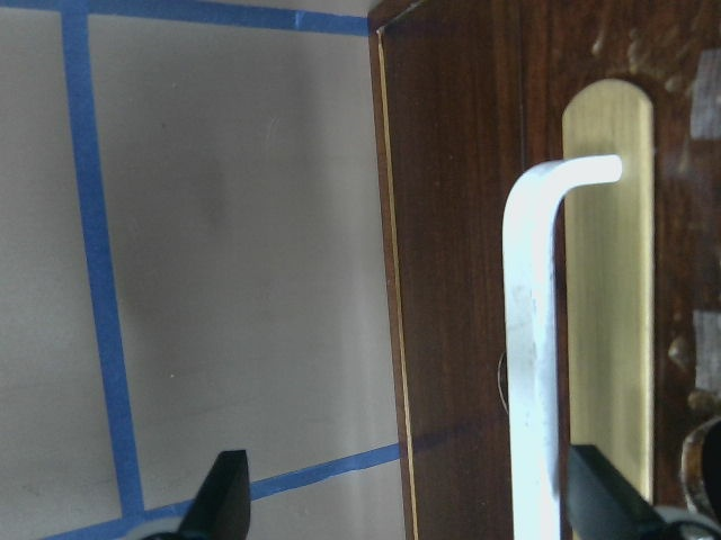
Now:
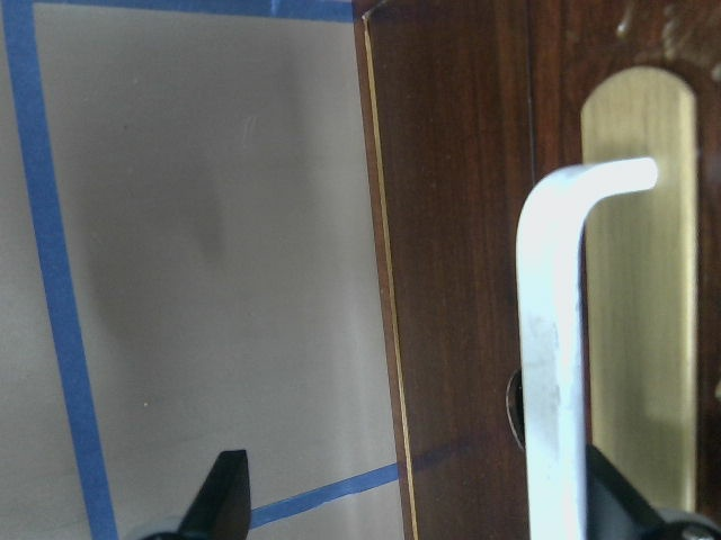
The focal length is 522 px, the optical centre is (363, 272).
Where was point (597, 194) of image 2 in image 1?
[570, 183]
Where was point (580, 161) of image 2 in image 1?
[561, 158]
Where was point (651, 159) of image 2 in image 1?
[617, 156]
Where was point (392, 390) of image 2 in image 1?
[396, 374]
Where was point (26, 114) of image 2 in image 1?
[77, 111]
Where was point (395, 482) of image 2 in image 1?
[397, 461]
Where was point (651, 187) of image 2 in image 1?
[617, 180]
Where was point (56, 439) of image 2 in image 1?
[92, 403]
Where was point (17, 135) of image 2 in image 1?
[69, 130]
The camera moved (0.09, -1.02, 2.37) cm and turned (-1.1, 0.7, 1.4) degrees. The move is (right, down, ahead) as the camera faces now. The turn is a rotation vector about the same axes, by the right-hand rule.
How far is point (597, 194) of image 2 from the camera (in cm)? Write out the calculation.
In image 1: (570, 183)
Lens distortion: small
With the camera's turn undone = (570, 183) rotated by (1.1, -0.7, -1.4) degrees = (561, 168)
Disparity in x = 561 − 597 = -36 px
Pixels from centre = 561 − 363 = 198 px
Depth = (focal length × move right − pixels from centre × move ahead) ÷ disparity = (522 × 0.09 − 198 × 2.37) ÷ (-36) = (46.98 − 469.26) ÷ (-36) = -422.28 ÷ (-36) = 11.7 cm
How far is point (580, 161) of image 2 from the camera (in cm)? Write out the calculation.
In image 1: (561, 158)
Lens distortion: small
With the camera's turn undone = (561, 158) rotated by (1.1, -0.7, -1.4) degrees = (552, 143)
Disparity in x = 552 − 580 = -28 px
Pixels from centre = 552 − 363 = 189 px
Depth = (focal length × move right − pixels from centre × move ahead) ÷ disparity = (522 × 0.09 − 189 × 2.37) ÷ (-28) = (46.98 − 447.93) ÷ (-28) = -400.95 ÷ (-28) = 14.3 cm
